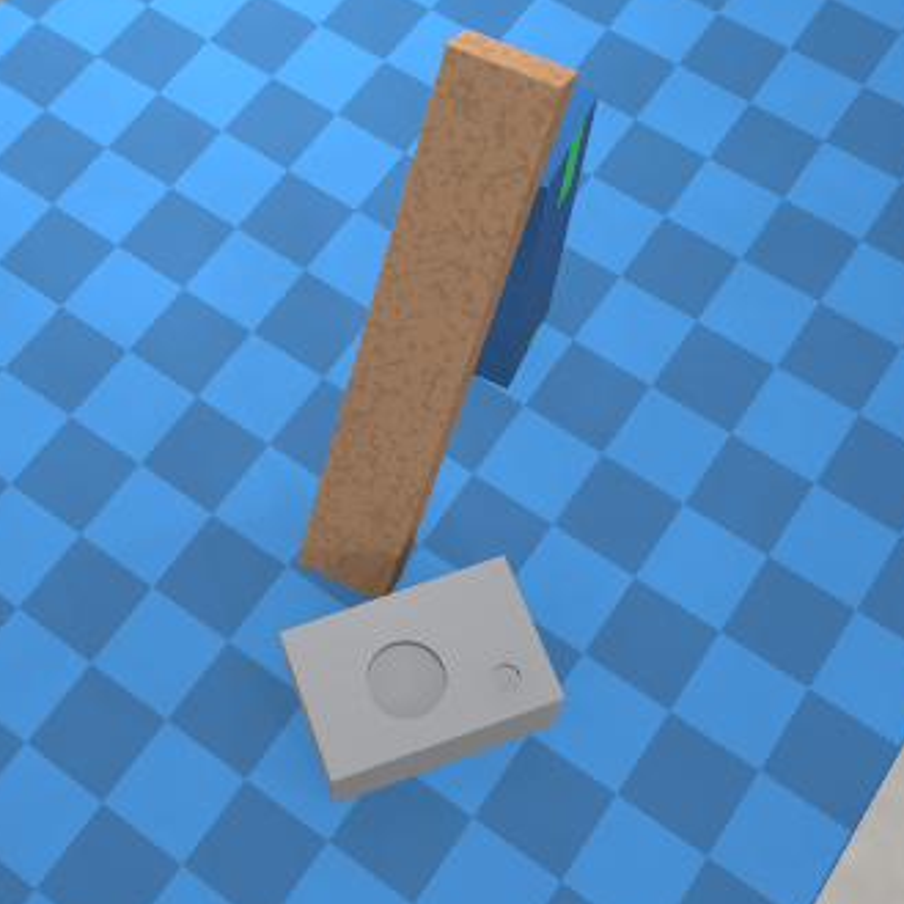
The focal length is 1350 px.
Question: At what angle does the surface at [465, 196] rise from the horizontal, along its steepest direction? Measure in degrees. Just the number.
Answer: 57

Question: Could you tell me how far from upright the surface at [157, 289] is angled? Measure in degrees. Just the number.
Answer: 90

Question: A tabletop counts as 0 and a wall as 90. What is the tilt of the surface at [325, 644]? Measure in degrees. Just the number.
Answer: 0

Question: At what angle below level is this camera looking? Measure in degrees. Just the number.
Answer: 66

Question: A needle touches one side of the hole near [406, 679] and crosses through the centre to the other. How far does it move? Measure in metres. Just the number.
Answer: 0.03

